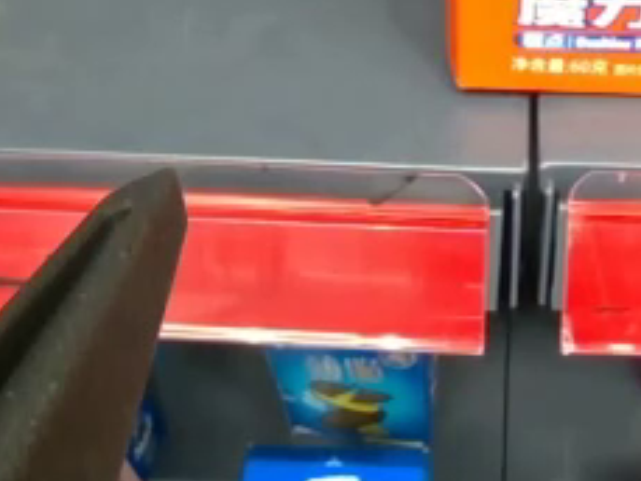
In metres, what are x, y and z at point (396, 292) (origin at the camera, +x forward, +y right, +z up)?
(0.229, 0.020, -0.013)

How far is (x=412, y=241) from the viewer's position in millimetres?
221

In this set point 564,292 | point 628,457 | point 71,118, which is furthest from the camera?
point 628,457

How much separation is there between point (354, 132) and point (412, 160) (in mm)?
18

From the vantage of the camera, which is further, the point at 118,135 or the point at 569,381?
the point at 569,381

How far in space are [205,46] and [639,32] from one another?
4.68 inches

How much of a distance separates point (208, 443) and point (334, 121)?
16.94 inches

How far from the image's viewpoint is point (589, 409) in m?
0.60

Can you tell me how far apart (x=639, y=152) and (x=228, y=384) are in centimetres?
47.1

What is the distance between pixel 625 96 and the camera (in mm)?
226

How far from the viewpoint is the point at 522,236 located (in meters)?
0.22

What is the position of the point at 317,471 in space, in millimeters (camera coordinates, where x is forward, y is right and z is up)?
(473, 1, -117)

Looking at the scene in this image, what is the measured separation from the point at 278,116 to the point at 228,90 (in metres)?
0.02

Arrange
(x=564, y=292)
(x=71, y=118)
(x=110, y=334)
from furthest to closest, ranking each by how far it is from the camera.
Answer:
(x=71, y=118)
(x=564, y=292)
(x=110, y=334)

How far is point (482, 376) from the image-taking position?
0.63m

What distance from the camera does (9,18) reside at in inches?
11.05

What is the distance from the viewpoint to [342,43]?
0.25 metres

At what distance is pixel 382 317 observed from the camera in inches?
9.19

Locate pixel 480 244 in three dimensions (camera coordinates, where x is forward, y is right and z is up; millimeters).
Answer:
(218, 39, -1)

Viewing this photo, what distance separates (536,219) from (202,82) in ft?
0.32

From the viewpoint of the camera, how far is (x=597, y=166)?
0.703 ft

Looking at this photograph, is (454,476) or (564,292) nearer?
(564,292)

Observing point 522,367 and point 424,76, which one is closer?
point 424,76
